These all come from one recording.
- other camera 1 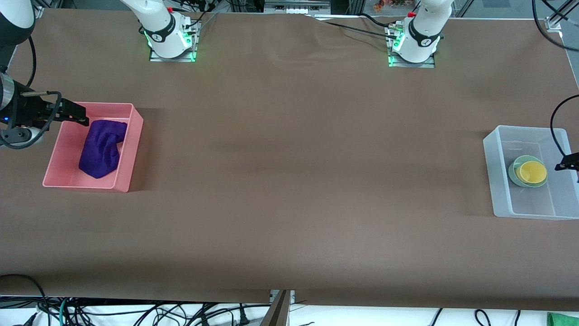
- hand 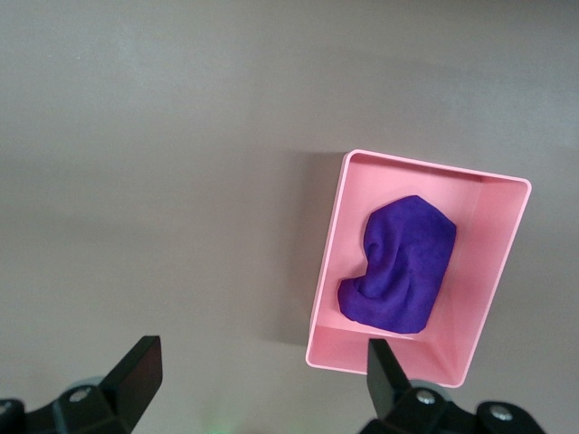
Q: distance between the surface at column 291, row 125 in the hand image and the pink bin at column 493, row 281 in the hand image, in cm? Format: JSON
{"estimate_cm": 36.3}
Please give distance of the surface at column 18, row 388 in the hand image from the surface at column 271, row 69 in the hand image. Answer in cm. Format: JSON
{"estimate_cm": 74.8}
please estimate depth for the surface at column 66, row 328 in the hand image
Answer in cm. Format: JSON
{"estimate_cm": 62.6}
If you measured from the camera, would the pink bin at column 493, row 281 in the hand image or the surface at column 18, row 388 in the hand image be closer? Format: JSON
{"estimate": "pink bin at column 493, row 281 in the hand image"}
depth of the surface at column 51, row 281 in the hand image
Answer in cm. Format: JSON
{"estimate_cm": 60.1}
